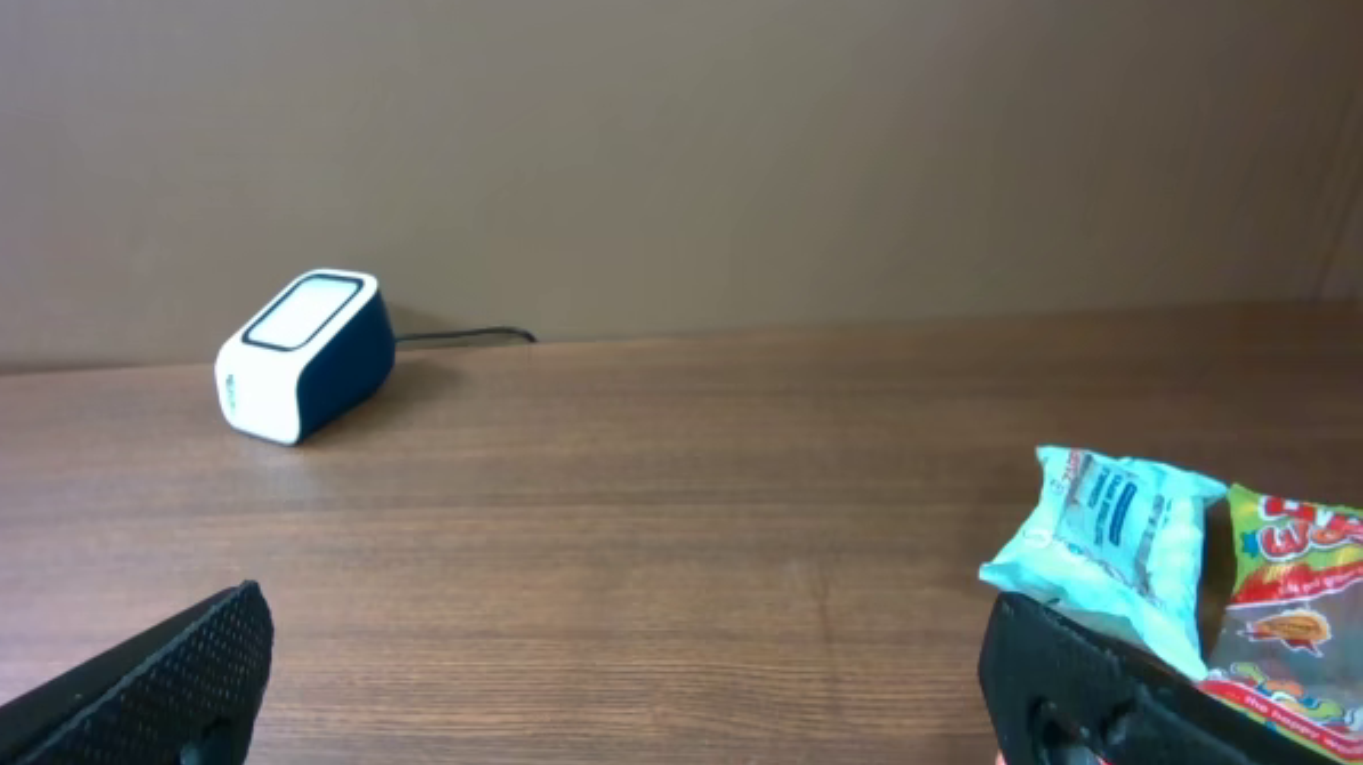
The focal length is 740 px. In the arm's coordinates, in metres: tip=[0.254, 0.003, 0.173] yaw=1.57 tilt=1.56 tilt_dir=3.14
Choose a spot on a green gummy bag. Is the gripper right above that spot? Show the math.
Green gummy bag: pixel (1295, 585)
Spot straight below the gripper: below the image
Error right in the image: about 0.262 m
Error up in the image: about 0.162 m
Image right, in the arm's axes = (cos(yaw), sin(yaw)) = (cos(1.57), sin(1.57)) = (0.001, 1.000)
Image up, in the arm's axes = (-sin(yaw), cos(yaw)) = (-1.000, 0.001)
Move = error right * image right + error up * image up = 0.262 * (0.001, 1.000) + 0.162 * (-1.000, 0.001) = (-0.162, 0.262) m
Goal = tip + move = (0.254, 0.003) + (-0.162, 0.262) = (0.092, 0.265) m
Length of the move = sqrt((-0.162)^2 + 0.262^2) = 0.308 m
Lined up (within 0.02 m)? 0.308 >= 0.02, so no
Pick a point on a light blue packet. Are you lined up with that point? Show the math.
Light blue packet: pixel (1113, 544)
Spot straight below the gripper: below the image
Error right in the image: about 0.205 m
Error up in the image: about 0.190 m
Image right, in the arm's axes = (cos(yaw), sin(yaw)) = (cos(1.57), sin(1.57)) = (0.001, 1.000)
Image up, in the arm's axes = (-sin(yaw), cos(yaw)) = (-1.000, 0.001)
Move = error right * image right + error up * image up = 0.205 * (0.001, 1.000) + 0.190 * (-1.000, 0.001) = (-0.190, 0.205) m
Goal = tip + move = (0.254, 0.003) + (-0.190, 0.205) = (0.064, 0.208) m
Length of the move = sqrt((-0.190)^2 + 0.205^2) = 0.280 m
Lined up (within 0.02 m)? 0.280 >= 0.02, so no
